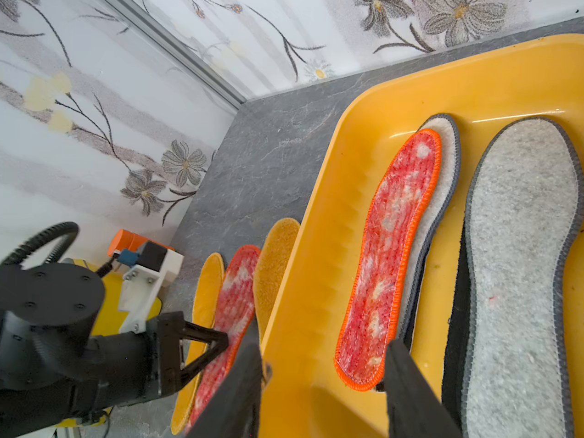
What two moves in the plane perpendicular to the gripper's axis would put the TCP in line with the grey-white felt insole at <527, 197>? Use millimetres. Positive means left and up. (-166, -30)
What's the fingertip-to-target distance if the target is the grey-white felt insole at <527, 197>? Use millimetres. 231
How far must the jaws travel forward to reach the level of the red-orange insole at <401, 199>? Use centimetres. 21.4
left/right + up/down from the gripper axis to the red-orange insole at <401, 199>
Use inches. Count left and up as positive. (-3.3, -2.5)
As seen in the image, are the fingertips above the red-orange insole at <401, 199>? no
